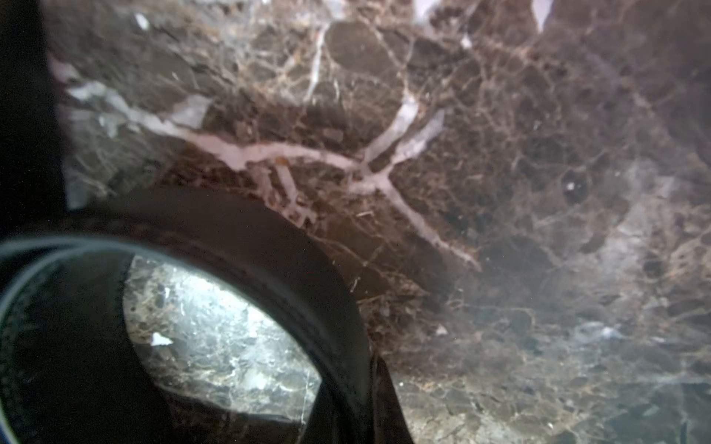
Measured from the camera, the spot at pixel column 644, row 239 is 3.2 inches away.
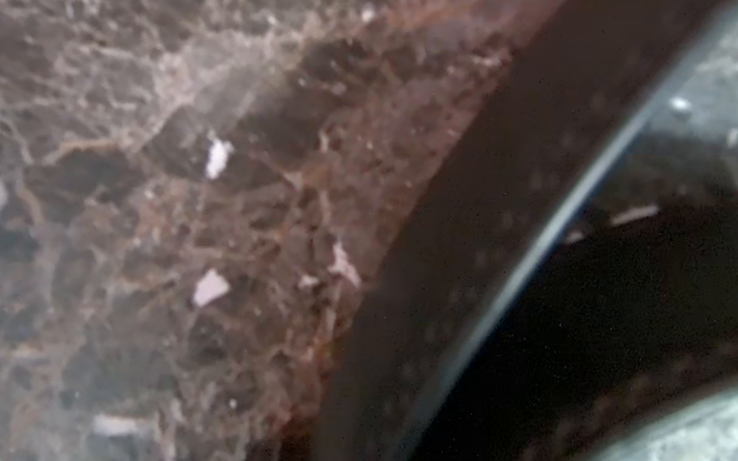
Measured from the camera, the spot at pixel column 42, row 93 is 3.1 inches away.
